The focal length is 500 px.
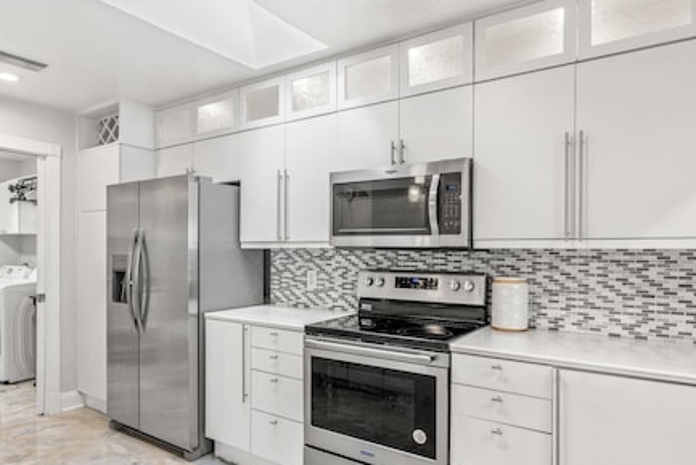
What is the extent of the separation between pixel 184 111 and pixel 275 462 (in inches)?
99.1

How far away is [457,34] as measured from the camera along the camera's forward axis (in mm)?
2562

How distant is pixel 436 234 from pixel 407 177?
0.33 meters

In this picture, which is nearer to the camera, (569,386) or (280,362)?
(569,386)

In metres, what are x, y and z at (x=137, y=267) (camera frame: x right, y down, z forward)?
(-1.40, 0.23, 3.19)

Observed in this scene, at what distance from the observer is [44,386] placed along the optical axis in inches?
144

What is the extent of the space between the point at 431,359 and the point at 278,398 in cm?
97

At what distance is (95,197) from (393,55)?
8.28 feet

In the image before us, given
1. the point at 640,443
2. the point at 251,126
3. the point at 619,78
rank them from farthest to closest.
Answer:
the point at 251,126 > the point at 619,78 > the point at 640,443

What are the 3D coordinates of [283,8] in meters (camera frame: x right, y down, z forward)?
(-0.31, -1.06, 2.40)

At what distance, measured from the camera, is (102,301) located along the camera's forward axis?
144 inches

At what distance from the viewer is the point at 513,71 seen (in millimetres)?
2395

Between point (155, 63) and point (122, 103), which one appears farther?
point (122, 103)

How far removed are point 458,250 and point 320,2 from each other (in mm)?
1398

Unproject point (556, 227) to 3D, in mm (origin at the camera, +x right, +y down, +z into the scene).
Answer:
(895, -17, 2278)

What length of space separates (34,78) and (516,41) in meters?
2.90

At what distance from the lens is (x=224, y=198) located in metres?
3.19

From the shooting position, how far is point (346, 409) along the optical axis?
2425 millimetres

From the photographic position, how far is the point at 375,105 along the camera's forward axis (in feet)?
9.12

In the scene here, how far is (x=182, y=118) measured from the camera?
368 cm

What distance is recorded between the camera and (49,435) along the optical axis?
3.25 m

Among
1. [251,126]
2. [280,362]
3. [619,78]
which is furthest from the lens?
[251,126]
